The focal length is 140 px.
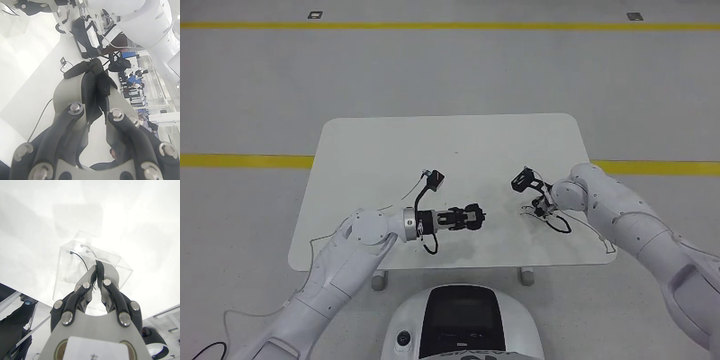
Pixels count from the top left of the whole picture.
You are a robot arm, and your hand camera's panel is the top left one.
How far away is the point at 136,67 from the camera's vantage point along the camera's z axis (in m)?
5.247

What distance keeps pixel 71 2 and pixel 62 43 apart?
68.99 inches

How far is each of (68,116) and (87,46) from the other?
2.299m

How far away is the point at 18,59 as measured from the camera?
0.334m

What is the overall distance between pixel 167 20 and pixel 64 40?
1842mm

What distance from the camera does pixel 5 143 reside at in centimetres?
63.7

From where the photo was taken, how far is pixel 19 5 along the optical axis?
26.5 centimetres

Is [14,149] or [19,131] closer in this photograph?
[14,149]

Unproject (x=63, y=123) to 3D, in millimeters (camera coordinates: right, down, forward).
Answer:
(-15, 19, 86)

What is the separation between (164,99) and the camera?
532.8 centimetres

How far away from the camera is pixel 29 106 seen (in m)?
1.261

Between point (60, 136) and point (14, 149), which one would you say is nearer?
point (60, 136)

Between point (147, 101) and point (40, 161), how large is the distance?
595.3cm

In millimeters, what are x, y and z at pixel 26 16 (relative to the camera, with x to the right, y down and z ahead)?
(-166, -197, 377)

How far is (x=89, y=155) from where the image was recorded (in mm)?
2308

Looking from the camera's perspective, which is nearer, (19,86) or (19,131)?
(19,86)

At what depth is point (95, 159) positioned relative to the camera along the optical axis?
2.563m
